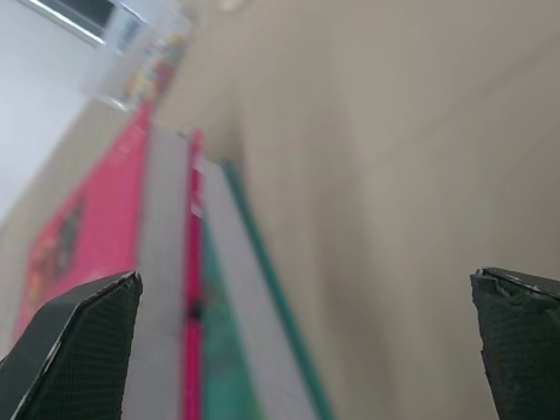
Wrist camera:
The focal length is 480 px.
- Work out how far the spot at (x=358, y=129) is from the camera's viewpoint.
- About 0.193 m.
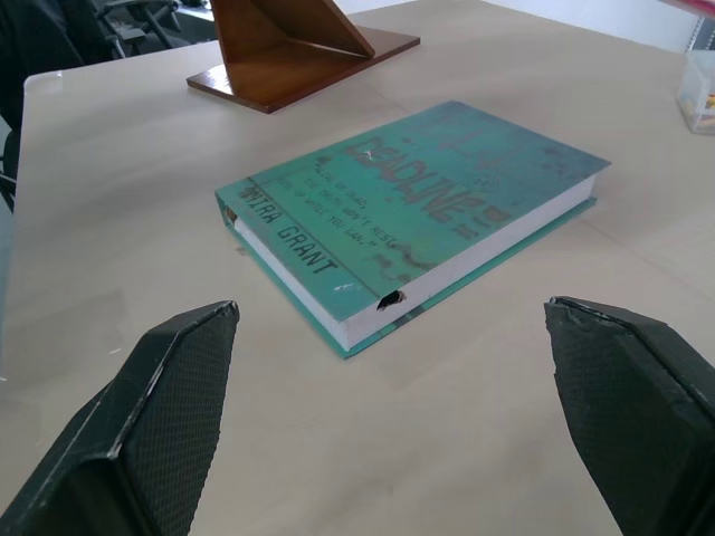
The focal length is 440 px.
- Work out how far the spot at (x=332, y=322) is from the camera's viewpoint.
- About 0.232 m.
